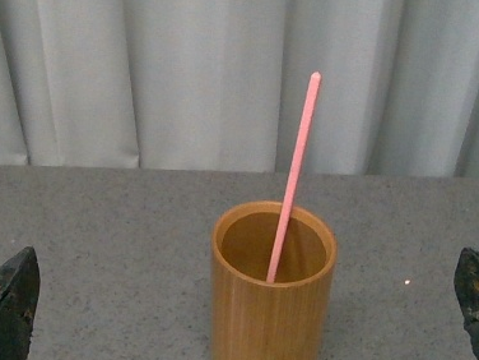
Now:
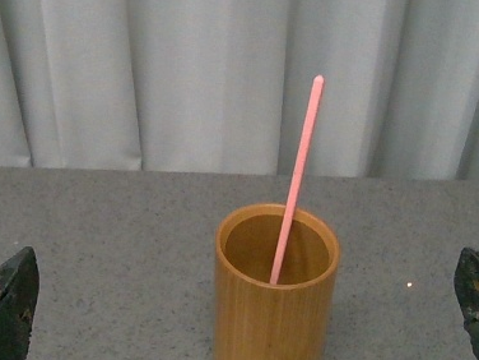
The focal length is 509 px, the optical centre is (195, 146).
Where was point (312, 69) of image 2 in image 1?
[310, 67]
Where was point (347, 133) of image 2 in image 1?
[344, 130]
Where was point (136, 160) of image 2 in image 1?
[134, 157]
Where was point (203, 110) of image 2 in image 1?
[200, 108]
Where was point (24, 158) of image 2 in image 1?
[21, 156]
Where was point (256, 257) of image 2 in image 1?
[253, 255]
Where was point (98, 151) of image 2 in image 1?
[95, 149]
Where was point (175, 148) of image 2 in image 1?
[172, 146]
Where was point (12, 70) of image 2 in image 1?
[8, 68]
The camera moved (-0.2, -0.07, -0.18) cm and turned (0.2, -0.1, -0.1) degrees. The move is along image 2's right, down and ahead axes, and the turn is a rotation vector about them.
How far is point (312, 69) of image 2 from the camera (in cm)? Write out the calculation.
Same point in image 1: (310, 67)
Lens distortion: small
Corrected for the turn = (310, 67) rotated by (-0.2, 0.1, 0.1) degrees = (311, 69)
Disparity in x = 311 - 312 = -1 px, too small to triangulate
Depth by eye ≈ 59.5 cm
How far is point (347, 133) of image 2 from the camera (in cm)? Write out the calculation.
Same point in image 1: (344, 130)
Lens distortion: small
Corrected for the turn = (344, 130) rotated by (-0.2, 0.1, 0.1) degrees = (345, 132)
Disparity in x = 345 - 347 = -2 px, too small to triangulate
Depth by eye ≈ 60.9 cm
